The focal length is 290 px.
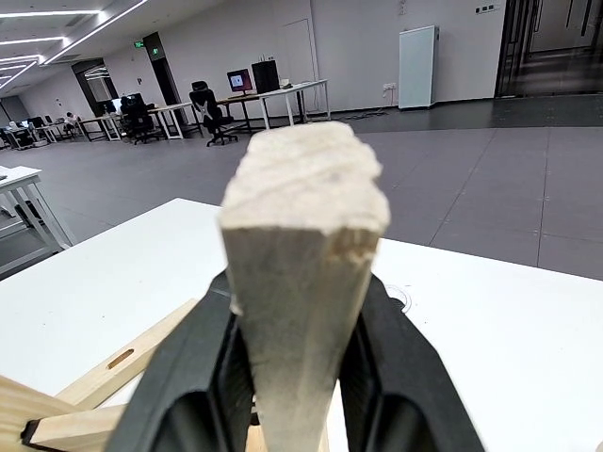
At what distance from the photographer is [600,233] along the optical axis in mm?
1369

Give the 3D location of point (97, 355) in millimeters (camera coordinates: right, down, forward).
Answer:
(-249, 139, 353)

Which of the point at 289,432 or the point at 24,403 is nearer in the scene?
the point at 289,432

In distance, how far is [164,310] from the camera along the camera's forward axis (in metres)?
0.405

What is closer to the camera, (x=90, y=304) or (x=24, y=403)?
(x=24, y=403)

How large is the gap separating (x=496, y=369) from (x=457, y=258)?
167 millimetres

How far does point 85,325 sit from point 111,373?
0.151 m

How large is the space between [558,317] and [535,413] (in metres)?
0.118

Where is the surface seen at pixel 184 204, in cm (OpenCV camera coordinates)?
(-30.6, -10.1, 75.5)

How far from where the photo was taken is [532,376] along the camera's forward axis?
0.247 metres

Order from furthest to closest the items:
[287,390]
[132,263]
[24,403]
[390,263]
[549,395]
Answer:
[132,263]
[390,263]
[549,395]
[24,403]
[287,390]

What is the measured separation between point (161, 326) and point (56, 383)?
0.128 m

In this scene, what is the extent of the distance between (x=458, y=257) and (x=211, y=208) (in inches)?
21.59

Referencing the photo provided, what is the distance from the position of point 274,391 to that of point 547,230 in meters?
1.883

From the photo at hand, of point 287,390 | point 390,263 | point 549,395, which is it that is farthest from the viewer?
point 390,263

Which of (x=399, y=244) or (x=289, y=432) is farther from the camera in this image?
(x=399, y=244)

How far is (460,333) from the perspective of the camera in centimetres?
29.5

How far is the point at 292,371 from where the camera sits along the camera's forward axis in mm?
66

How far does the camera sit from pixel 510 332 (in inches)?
11.23

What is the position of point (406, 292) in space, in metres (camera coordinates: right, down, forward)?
(0.132, 0.061, 0.354)

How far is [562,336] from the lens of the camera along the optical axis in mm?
272

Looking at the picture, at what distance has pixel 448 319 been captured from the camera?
0.311m

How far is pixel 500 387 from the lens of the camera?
244mm
